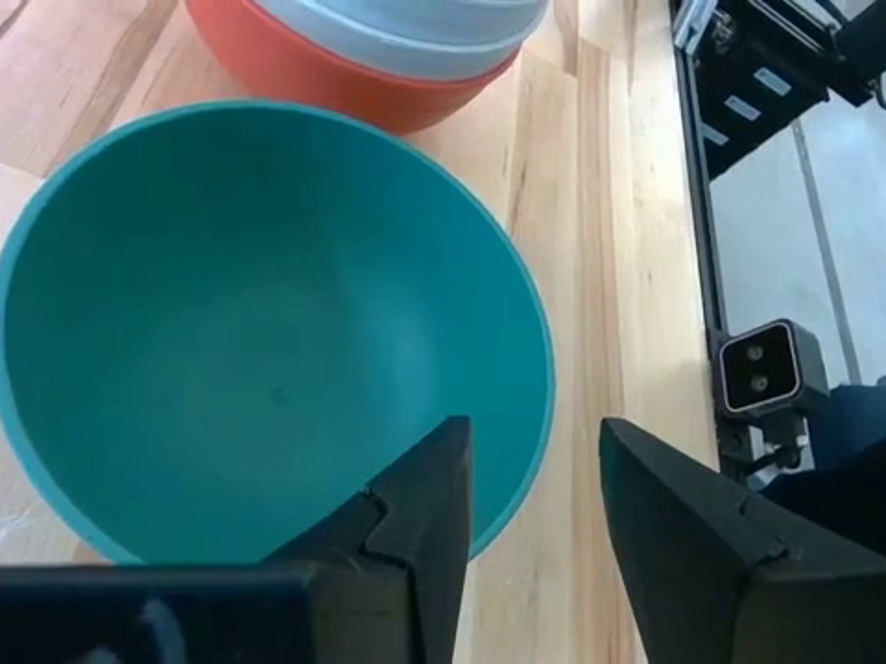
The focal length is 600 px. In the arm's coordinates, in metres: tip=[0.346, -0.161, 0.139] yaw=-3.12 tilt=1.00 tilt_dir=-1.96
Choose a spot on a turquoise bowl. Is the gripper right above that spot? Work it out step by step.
Turquoise bowl: pixel (266, 301)
Where the gripper would land: (315, 556)
Offset right in the image ≈ -0.035 m
Offset up in the image ≈ 0.086 m
Image right, in the arm's axes = (cos(yaw), sin(yaw)) = (cos(-3.12), sin(-3.12)) = (-1.000, -0.022)
Image up, in the arm's axes = (-sin(yaw), cos(yaw)) = (0.022, -1.000)
Move = offset right × image right + offset up × image up = -0.035 × (-1.000, -0.022) + 0.086 × (0.022, -1.000) = (0.037, -0.085) m
Goal = tip + move = (0.346, -0.161) + (0.037, -0.085) = (0.383, -0.246) m
Distance to move = √(0.037² + (-0.085)²) = 0.093 m
Lined up (within 0.02 m)? 0.093 ≥ 0.02, so no
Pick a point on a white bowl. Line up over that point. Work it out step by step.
White bowl: pixel (414, 58)
Where the gripper would land: (315, 556)
Offset right in the image ≈ -0.015 m (as if seen from straight overhead; perspective puts the point's pixel right of the landing spot)
Offset up in the image ≈ 0.154 m
Image right, in the arm's axes = (cos(yaw), sin(yaw)) = (cos(-3.12), sin(-3.12)) = (-1.000, -0.022)
Image up, in the arm's axes = (-sin(yaw), cos(yaw)) = (0.022, -1.000)
Move = offset right × image right + offset up × image up = -0.015 × (-1.000, -0.022) + 0.154 × (0.022, -1.000) = (0.018, -0.154) m
Goal = tip + move = (0.346, -0.161) + (0.018, -0.154) = (0.364, -0.315) m
Distance to move = √(0.018² + (-0.154)²) = 0.155 m
Already lined up (within 0.02 m)? 0.155 ≥ 0.02, so no
